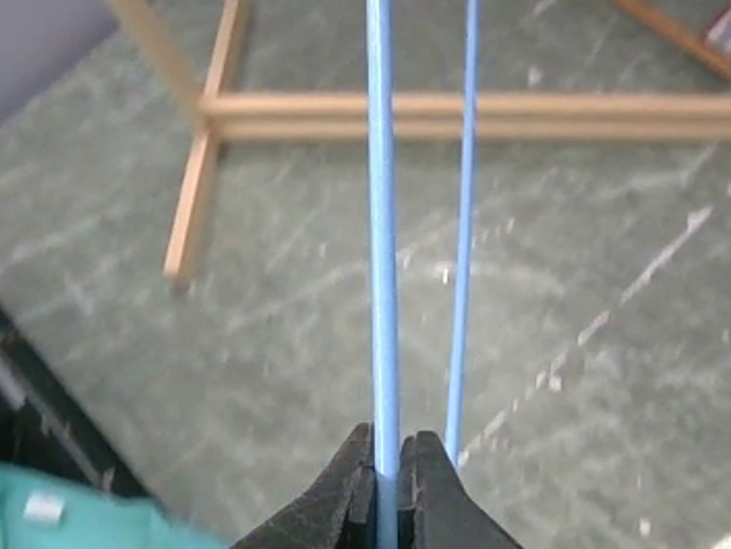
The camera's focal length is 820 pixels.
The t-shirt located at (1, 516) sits 54.7 cm from the camera.
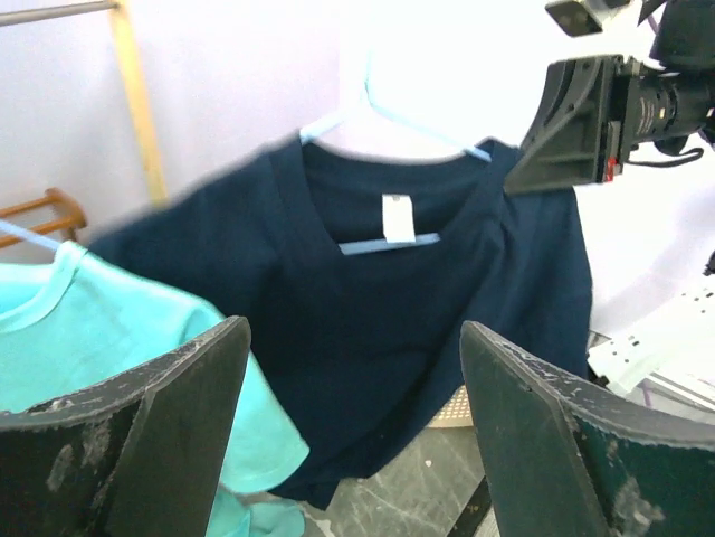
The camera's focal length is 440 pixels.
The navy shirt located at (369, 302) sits 37.7 cm from the camera.
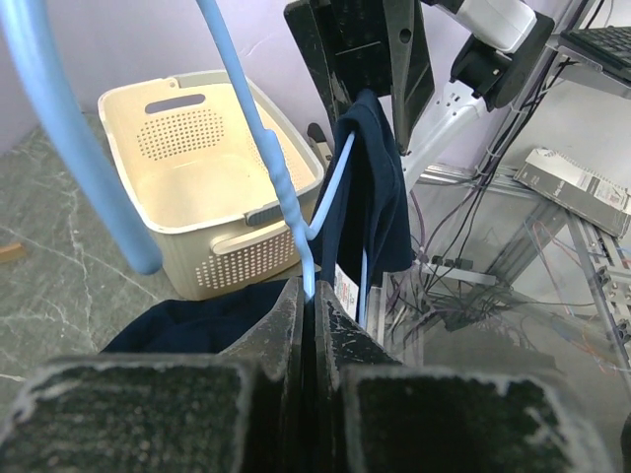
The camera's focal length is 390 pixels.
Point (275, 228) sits 54.7 cm from the camera.
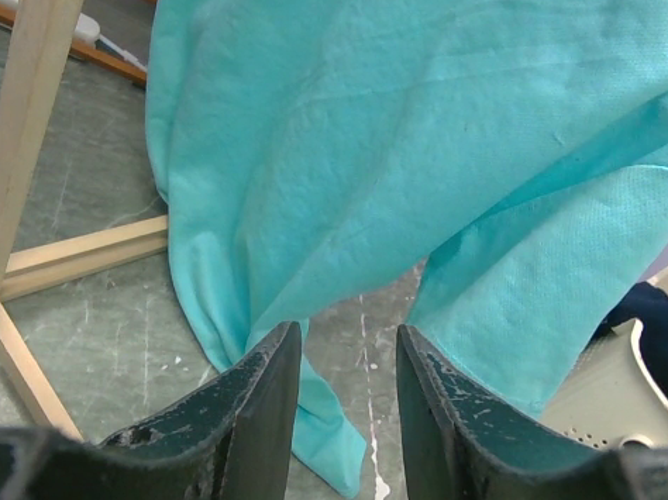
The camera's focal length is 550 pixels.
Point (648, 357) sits 56.2 cm from the camera.
